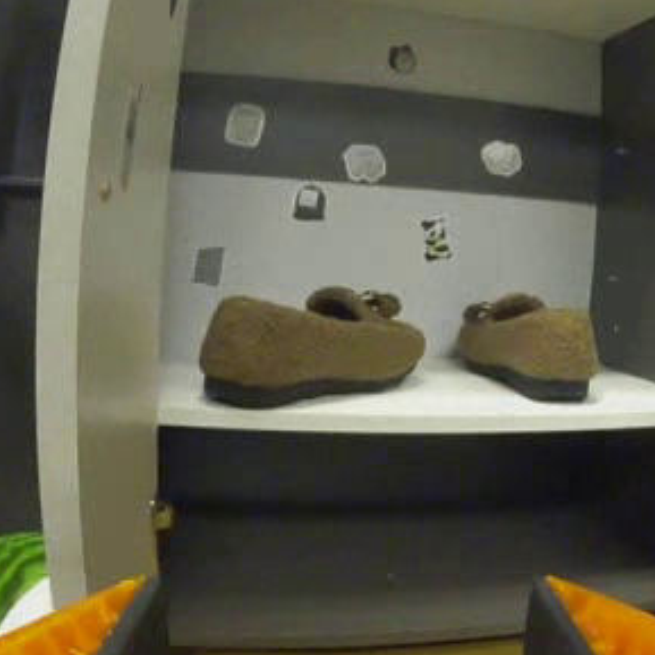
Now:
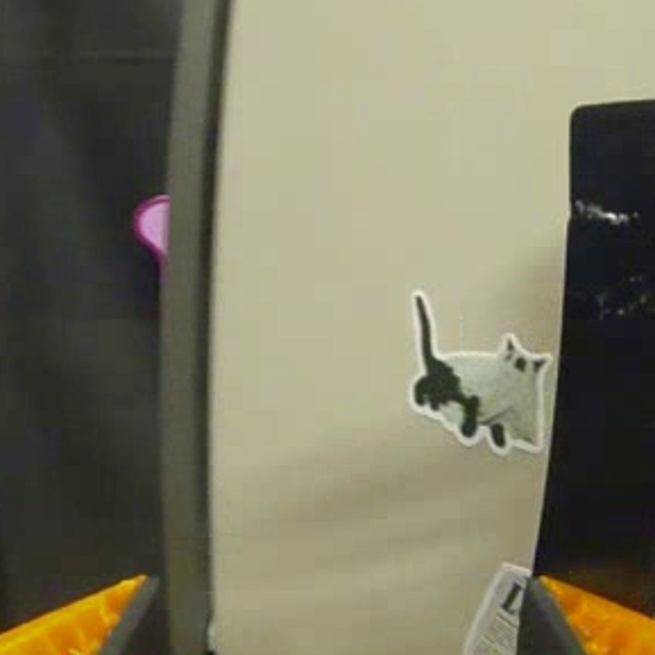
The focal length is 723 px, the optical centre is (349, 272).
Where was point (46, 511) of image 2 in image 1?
out of view
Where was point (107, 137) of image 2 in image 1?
hidden
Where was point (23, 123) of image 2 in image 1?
out of view
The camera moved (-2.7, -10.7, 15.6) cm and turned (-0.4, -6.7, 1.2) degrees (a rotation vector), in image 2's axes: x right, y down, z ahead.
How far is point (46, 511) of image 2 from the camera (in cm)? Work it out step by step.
Match in image 1: out of view, so can't triangulate
Estimated depth ≈ 66.0 cm
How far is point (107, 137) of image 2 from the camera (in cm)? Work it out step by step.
Match in image 1: hidden, so can't triangulate
Estimated depth ≈ 62.7 cm
